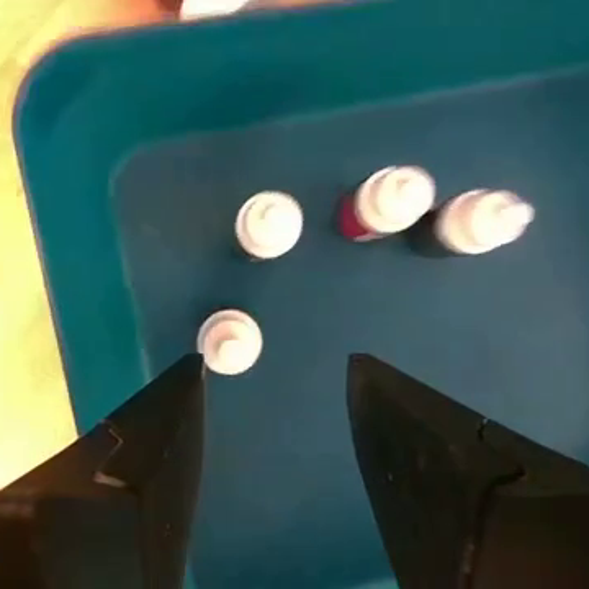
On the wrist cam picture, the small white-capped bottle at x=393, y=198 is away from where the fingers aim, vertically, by 2.9 centimeters up.
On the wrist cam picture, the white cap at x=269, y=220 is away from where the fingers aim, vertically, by 2.4 centimeters up.
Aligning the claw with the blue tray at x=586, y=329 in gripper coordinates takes 11.5 centimeters to the right and 2.3 centimeters down.
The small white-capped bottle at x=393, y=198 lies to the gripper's right.
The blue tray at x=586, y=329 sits 14.1 centimeters from the gripper's fingertips.
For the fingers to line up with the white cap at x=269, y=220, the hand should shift 0.2 centimeters to the left.
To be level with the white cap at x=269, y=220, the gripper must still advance 4.2 centimeters.
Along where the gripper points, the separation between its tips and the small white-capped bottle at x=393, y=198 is 4.6 centimeters.
